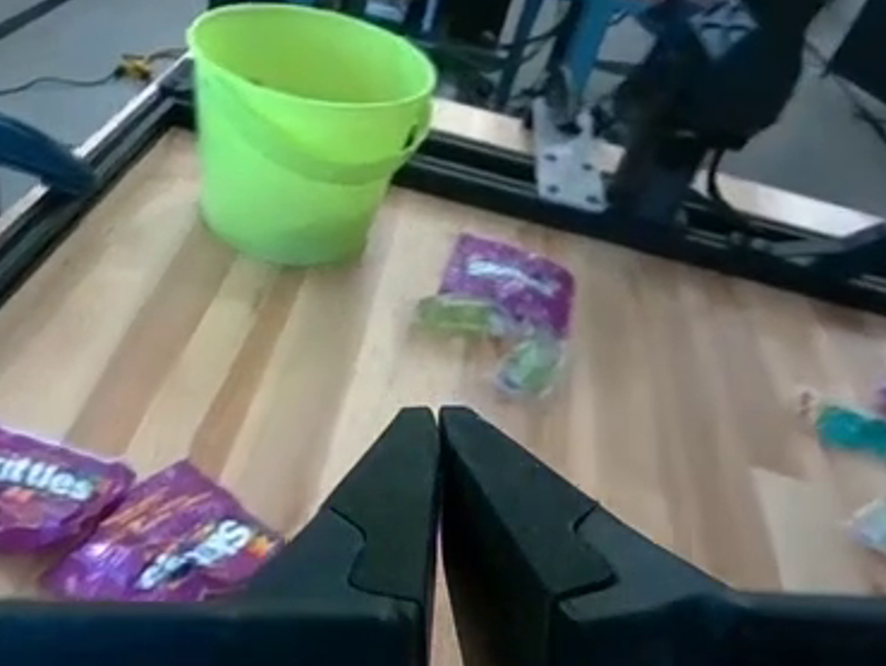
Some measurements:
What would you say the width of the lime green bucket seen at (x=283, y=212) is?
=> 12.9 cm.
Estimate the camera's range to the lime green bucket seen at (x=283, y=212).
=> 45.1 cm.
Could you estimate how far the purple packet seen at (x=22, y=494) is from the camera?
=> 30.9 cm.
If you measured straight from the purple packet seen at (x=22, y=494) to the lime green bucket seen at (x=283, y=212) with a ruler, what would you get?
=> 21.2 cm.
